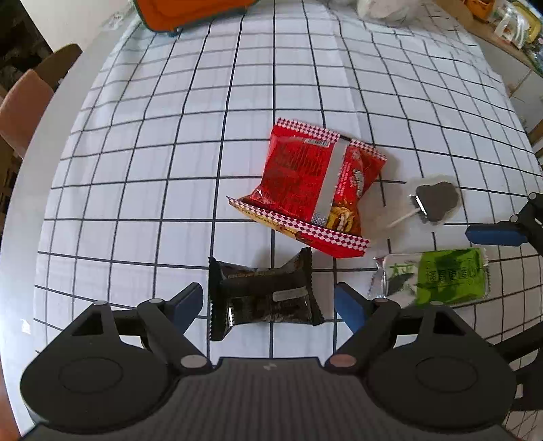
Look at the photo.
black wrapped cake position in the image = (x=263, y=295)
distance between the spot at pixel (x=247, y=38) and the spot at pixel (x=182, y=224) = 26 cm.
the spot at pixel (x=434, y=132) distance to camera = 22 cm.
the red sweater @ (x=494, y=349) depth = No red sweater in this image.
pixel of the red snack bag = (x=312, y=183)
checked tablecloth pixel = (x=152, y=170)
